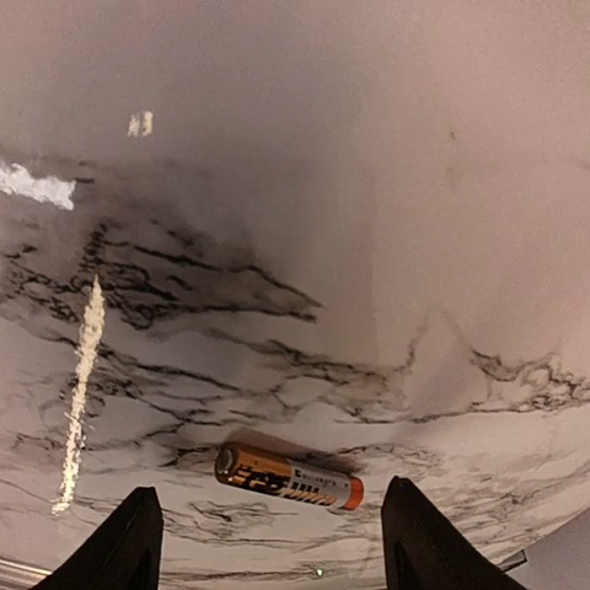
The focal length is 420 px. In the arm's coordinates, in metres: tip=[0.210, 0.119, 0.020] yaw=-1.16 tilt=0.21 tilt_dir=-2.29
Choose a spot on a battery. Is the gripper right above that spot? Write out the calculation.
Battery: pixel (242, 466)
Spot straight below the gripper: (272, 496)
Gap right in the picture ≈ -0.006 m
Gap up in the picture ≈ 0.013 m
Picture right, in the arm's axes = (cos(yaw), sin(yaw)) = (cos(-1.16), sin(-1.16)) = (0.399, -0.917)
Picture up, in the arm's axes = (-sin(yaw), cos(yaw)) = (0.917, 0.399)
Move = gap right * picture right + gap up * picture up = -0.006 * (0.399, -0.917) + 0.013 * (0.917, 0.399) = (0.010, 0.011) m
New position = tip + move = (0.210, 0.119) + (0.010, 0.011) = (0.220, 0.130) m
Distance to move = sqrt(0.010^2 + 0.011^2) = 0.015 m
Lined up (within 0.02 m)? 0.015 < 0.02, so yes
